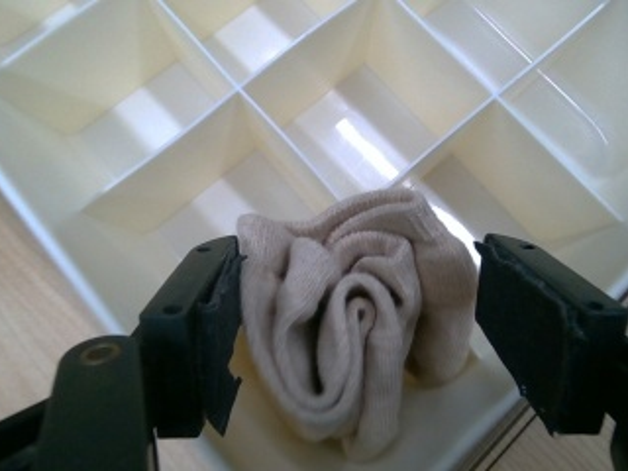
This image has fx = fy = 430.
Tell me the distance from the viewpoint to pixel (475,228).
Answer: approximately 17.7 cm
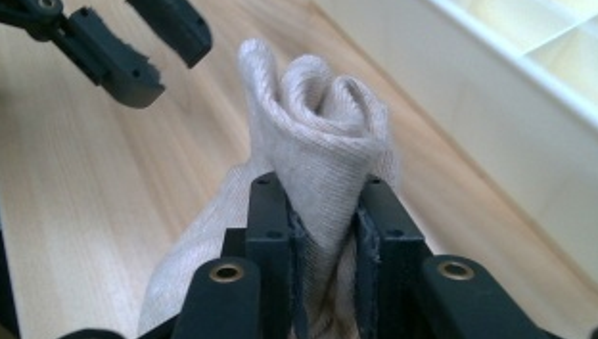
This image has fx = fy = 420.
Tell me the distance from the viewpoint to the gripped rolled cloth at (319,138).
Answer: approximately 8.6 cm
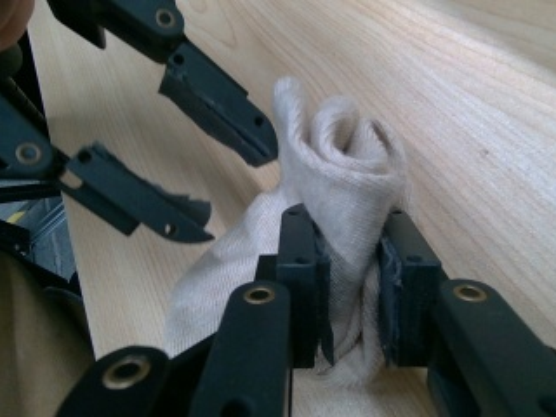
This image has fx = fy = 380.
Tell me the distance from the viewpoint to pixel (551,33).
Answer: approximately 11.8 cm
